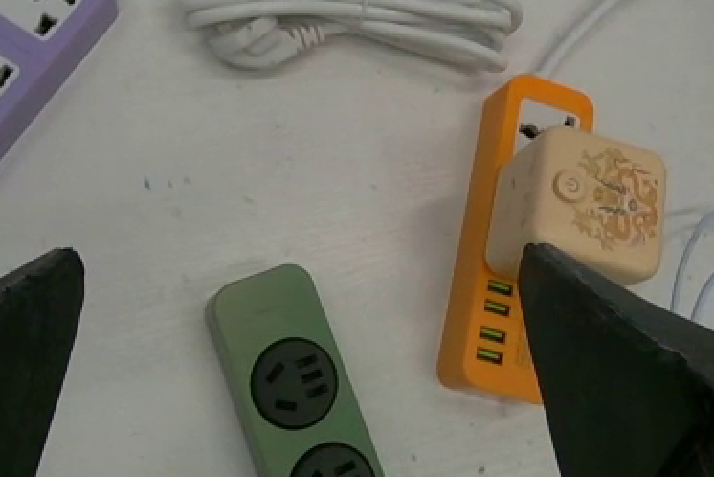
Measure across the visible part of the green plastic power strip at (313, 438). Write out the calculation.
Real span: about 4.7 cm
Edges: (254, 460), (364, 420)
Apparent span = sqrt((364 - 254)^2 + (460 - 420)^2) = 117 px
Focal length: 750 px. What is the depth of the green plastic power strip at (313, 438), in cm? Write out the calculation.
Distance from the camera = focal length * real span / apparent span = 750 * 4.7 / 117 = 30.1 cm
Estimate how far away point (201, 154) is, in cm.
36.1
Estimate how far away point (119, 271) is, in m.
0.335
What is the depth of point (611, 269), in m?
0.294
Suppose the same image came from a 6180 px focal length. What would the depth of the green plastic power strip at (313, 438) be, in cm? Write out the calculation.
Distance from the camera = focal length * real span / apparent span = 6180 * 4.7 / 117 = 248.3 cm
